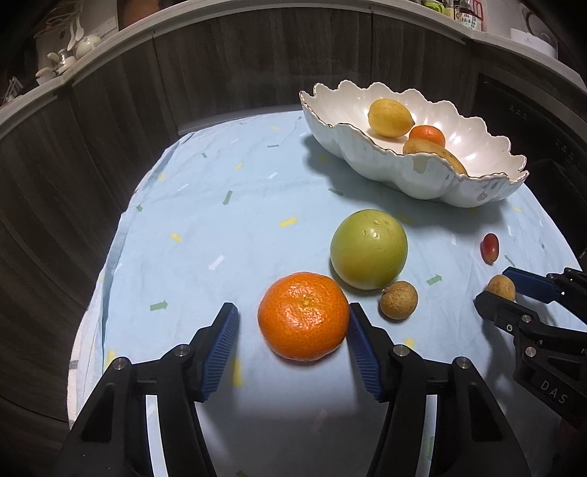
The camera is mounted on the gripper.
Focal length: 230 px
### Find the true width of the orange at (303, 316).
about 4.3 cm

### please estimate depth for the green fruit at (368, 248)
about 11.2 cm

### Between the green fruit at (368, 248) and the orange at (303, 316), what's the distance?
about 4.9 cm

